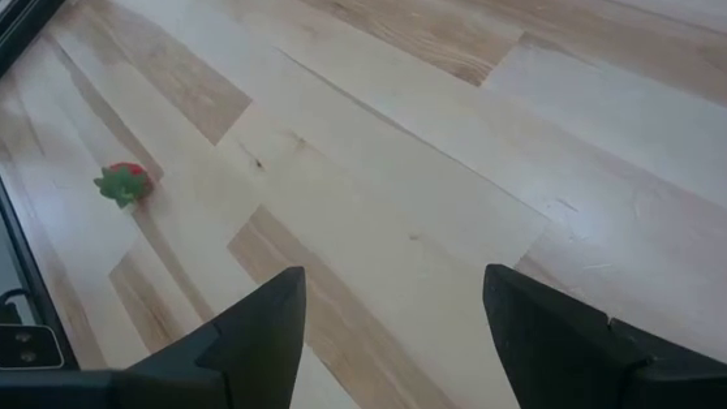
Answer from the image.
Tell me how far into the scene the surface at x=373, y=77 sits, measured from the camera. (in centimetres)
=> 29.0
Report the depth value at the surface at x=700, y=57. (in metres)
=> 0.212
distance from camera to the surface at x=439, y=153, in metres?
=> 0.250
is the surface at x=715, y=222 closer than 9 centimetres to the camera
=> Nope.
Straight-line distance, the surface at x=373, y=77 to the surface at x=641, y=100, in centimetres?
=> 15.7
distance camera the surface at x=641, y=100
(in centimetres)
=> 21.5
